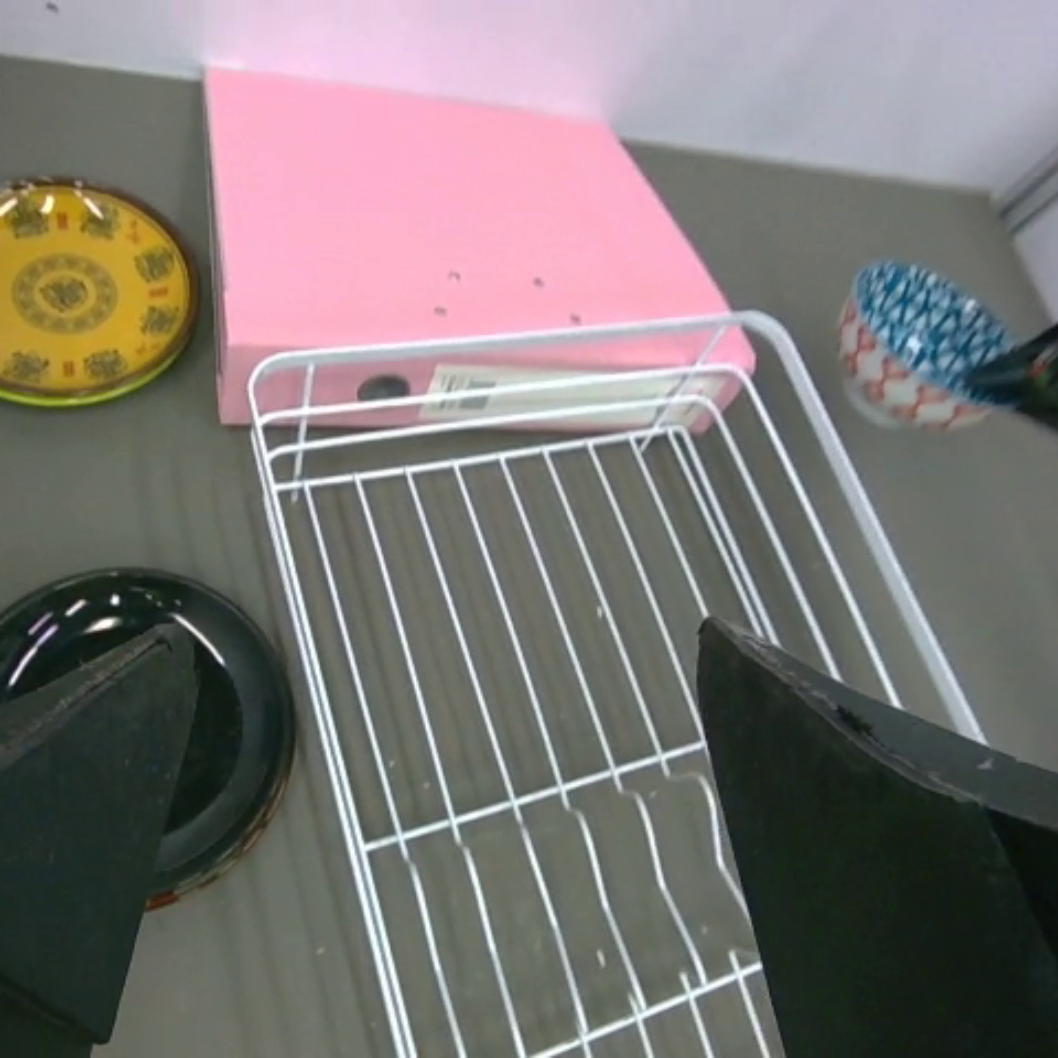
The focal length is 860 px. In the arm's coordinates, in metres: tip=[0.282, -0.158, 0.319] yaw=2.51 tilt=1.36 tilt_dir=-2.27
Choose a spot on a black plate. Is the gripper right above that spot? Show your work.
Black plate: pixel (76, 618)
Going straight down, the gripper lands at: (262, 850)
Offset right in the image ≈ -0.100 m
Offset up in the image ≈ 0.098 m
Image right, in the arm's axes = (cos(yaw), sin(yaw)) = (cos(2.51), sin(2.51)) = (-0.807, 0.590)
Image up, in the arm's axes = (-sin(yaw), cos(yaw)) = (-0.590, -0.807)
Move = offset right × image right + offset up × image up = -0.100 × (-0.807, 0.590) + 0.098 × (-0.590, -0.807) = (0.023, -0.138) m
Target = tip + move = (0.282, -0.158) + (0.023, -0.138) = (0.305, -0.296) m
Length of the move = √(0.023² + (-0.138)²) = 0.140 m
Lined up (within 0.02 m)? 0.140 ≥ 0.02, so no
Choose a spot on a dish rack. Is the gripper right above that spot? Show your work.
Dish rack: pixel (501, 574)
Going straight down, the gripper lands at: (262, 850)
Offset right in the image ≈ 0.122 m
Offset up in the image ≈ 0.156 m
Image right, in the arm's axes = (cos(yaw), sin(yaw)) = (cos(2.51), sin(2.51)) = (-0.807, 0.590)
Image up, in the arm's axes = (-sin(yaw), cos(yaw)) = (-0.590, -0.807)
Move = offset right × image right + offset up × image up = 0.122 × (-0.807, 0.590) + 0.156 × (-0.590, -0.807) = (-0.190, -0.054) m
Target = tip + move = (0.282, -0.158) + (-0.190, -0.054) = (0.092, -0.212) m
Length of the move = √((-0.190)² + (-0.054)²) = 0.198 m
Lined up (within 0.02 m)? 0.198 ≥ 0.02, so no
